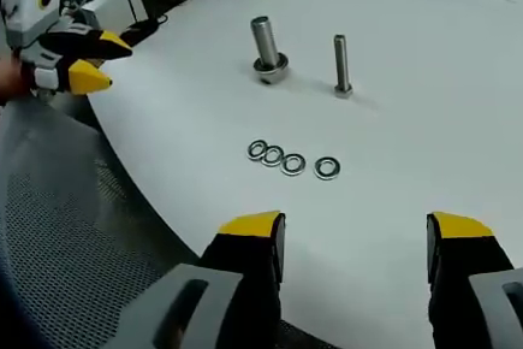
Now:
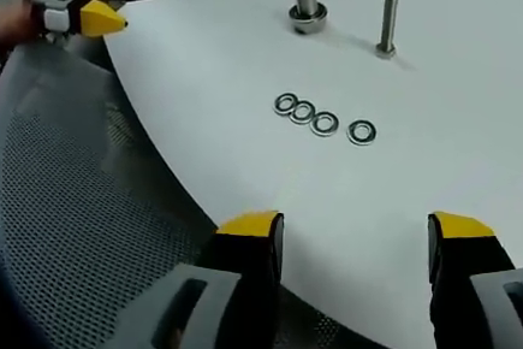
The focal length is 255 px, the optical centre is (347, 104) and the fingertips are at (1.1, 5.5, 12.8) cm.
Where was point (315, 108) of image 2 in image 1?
[284, 151]
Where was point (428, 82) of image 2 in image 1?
[387, 114]
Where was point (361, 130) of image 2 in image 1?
[326, 166]
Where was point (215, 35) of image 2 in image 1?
[189, 91]
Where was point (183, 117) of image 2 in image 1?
[167, 169]
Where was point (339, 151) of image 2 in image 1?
[308, 187]
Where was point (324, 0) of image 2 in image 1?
[285, 50]
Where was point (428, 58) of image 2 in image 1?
[385, 91]
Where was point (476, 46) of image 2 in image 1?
[432, 72]
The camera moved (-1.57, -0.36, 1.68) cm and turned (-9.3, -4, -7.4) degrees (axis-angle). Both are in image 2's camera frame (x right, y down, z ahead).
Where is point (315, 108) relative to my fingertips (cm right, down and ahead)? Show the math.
Match in image 1: (284, 151)
Lens distortion: too large to triangulate
Estimated depth: about 18.8 cm
Right of the camera = (x - centre x) * depth / focal length = (315 - 347) * 18.8 / 255 = -2.4 cm
Down from the camera = (y - centre y) * depth / focal length = (108 - 104) * 18.8 / 255 = 0.3 cm
From the fingertips = (right, down, depth) - fingertips = (-2.4, 0.3, 18.8) - (1.1, 5.5, 12.8) = (-3.5, -5.2, 6.0) cm
Would closing now pinch that exact spot? no
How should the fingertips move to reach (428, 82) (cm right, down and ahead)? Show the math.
Match in image 1: (387, 114)
Lens distortion: too large to triangulate
Estimated depth: about 20.0 cm
Right of the camera: about 6.6 cm
Down from the camera: about -1.8 cm
From the fingertips = (right, down, depth) - fingertips = (6.6, -1.8, 20.0) - (1.1, 5.5, 12.8) = (5.5, -7.3, 7.2) cm
Would closing now pinch that exact spot? no
